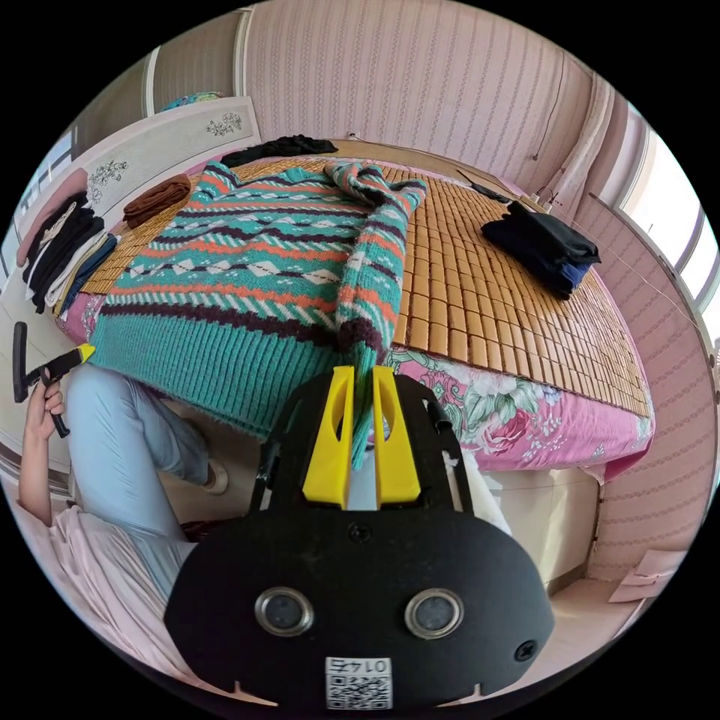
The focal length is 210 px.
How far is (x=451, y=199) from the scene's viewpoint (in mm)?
498

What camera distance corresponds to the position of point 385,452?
7.1 cm

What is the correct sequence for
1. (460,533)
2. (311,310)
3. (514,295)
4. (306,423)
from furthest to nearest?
(514,295) → (311,310) → (306,423) → (460,533)

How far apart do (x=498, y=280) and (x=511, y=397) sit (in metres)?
0.220

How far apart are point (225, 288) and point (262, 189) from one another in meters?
0.388

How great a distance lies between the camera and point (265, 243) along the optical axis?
10.02 inches

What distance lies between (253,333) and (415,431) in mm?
183

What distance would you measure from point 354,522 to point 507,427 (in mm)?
247

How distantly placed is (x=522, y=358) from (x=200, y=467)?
2.836 ft

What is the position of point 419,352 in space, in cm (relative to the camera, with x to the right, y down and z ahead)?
(6.5, -1.8, 23.1)

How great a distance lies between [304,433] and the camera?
3.03 inches

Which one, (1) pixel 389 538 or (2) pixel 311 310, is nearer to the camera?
(1) pixel 389 538

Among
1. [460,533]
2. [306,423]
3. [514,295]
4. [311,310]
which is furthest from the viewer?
[514,295]

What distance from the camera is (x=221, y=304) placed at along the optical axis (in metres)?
0.207

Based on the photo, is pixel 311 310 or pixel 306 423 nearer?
pixel 306 423

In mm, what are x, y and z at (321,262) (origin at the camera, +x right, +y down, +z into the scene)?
(-51, -130, 239)

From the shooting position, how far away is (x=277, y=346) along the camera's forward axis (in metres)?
0.188

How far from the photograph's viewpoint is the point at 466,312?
0.862ft

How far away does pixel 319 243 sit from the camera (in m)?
0.259

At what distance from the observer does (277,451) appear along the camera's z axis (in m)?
0.070

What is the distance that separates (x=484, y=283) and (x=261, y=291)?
33.2 cm

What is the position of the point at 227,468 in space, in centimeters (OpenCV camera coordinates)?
(-49.9, 37.2, 63.5)

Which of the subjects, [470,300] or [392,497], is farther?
[470,300]
